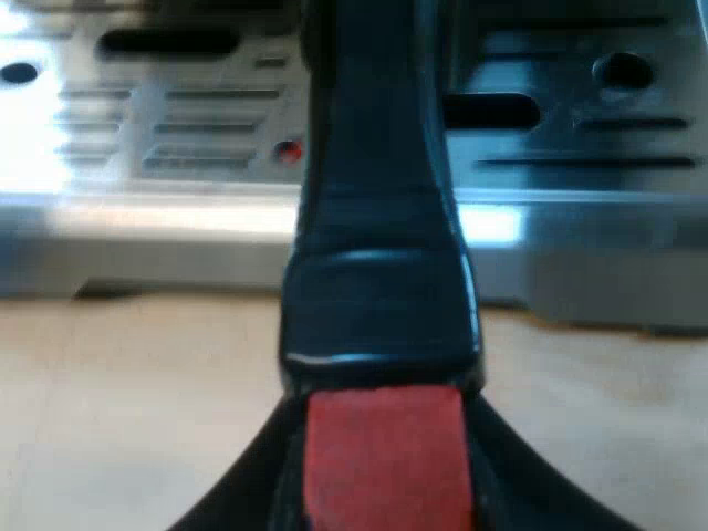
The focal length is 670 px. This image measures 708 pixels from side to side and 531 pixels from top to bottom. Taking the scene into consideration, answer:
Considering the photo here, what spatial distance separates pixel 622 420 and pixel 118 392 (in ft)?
0.600

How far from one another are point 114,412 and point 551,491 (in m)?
0.214

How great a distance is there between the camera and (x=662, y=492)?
0.714 ft

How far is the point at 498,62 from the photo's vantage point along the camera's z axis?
0.250 metres

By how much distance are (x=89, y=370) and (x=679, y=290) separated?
21.3 cm

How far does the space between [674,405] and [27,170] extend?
24.2 cm

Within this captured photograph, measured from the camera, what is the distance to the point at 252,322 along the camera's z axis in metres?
0.268

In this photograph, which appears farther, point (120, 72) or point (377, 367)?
point (120, 72)

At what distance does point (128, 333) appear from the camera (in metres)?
0.271

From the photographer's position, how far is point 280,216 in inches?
8.84

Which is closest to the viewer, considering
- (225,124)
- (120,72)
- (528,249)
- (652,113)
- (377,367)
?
(377,367)

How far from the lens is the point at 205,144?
0.245m

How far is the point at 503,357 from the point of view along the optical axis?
0.248 m

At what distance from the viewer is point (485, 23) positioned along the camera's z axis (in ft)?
0.855

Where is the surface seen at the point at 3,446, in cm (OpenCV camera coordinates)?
(-13.3, 6.2, 25.2)

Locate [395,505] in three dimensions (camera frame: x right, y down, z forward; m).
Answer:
(0.004, 0.027, 0.079)

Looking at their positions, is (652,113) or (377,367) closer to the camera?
(377,367)

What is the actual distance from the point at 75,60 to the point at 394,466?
0.841ft

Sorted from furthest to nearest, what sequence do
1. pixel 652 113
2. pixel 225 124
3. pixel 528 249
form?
pixel 225 124 > pixel 652 113 > pixel 528 249

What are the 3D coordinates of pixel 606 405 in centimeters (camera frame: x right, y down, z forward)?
(8.4, 4.4, 23.5)

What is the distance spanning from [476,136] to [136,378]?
0.156m

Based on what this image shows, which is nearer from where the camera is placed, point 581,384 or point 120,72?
point 581,384

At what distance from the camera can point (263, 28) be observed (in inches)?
10.87
